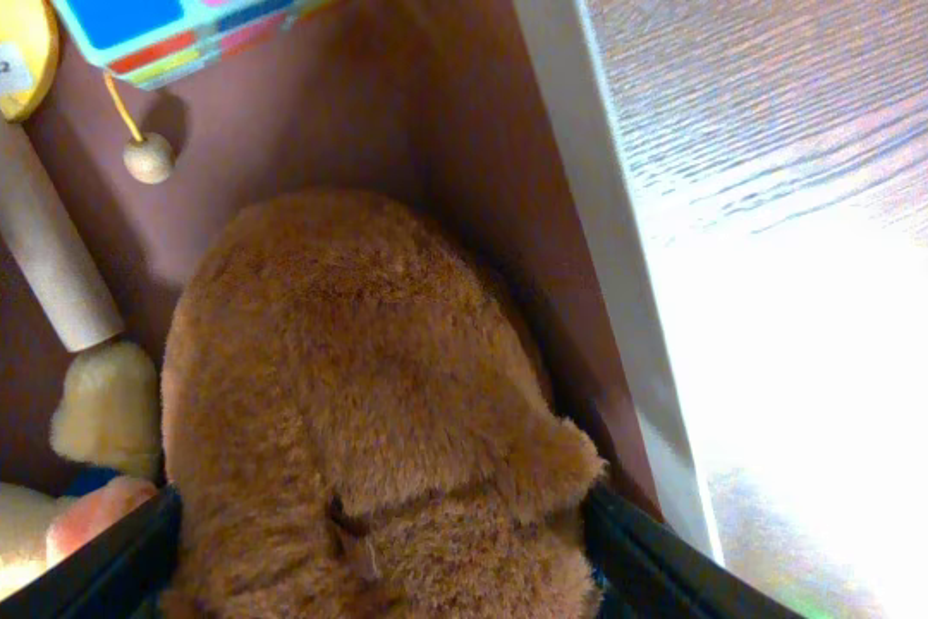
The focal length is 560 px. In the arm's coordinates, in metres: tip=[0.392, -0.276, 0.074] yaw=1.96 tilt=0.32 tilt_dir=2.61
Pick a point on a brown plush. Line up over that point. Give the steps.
Brown plush: pixel (380, 470)
Where the gripper would land: (382, 508)
Offset right in the picture ~ -0.004 m
Offset up in the picture ~ 0.016 m
Picture right, in the arm's axes = (cos(yaw), sin(yaw)) = (cos(1.96), sin(1.96)) = (-0.379, 0.925)
Picture up, in the arm's axes = (-sin(yaw), cos(yaw)) = (-0.925, -0.379)
Move = offset right * picture right + offset up * picture up = -0.004 * (-0.379, 0.925) + 0.016 * (-0.925, -0.379) = (-0.013, -0.010) m
New position = tip + move = (0.392, -0.276) + (-0.013, -0.010) = (0.379, -0.286) m
Distance to move = sqrt((-0.013)**2 + (-0.010)**2) = 0.016 m
Lined up before the move (within 0.02 m)? 0.016 < 0.02, so yes
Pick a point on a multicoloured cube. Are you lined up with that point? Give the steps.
Multicoloured cube: pixel (152, 40)
Where the gripper would land: (382, 508)
Offset right in the picture ~ -0.033 m
Offset up in the picture ~ 0.075 m
Picture right, in the arm's axes = (cos(yaw), sin(yaw)) = (cos(1.96), sin(1.96)) = (-0.379, 0.925)
Picture up, in the arm's axes = (-sin(yaw), cos(yaw)) = (-0.925, -0.379)
Move = offset right * picture right + offset up * picture up = -0.033 * (-0.379, 0.925) + 0.075 * (-0.925, -0.379) = (-0.057, -0.059) m
New position = tip + move = (0.392, -0.276) + (-0.057, -0.059) = (0.335, -0.335) m
Distance to move = sqrt((-0.057)**2 + (-0.059)**2) = 0.082 m
Lined up (within 0.02 m)? 0.082 >= 0.02, so no
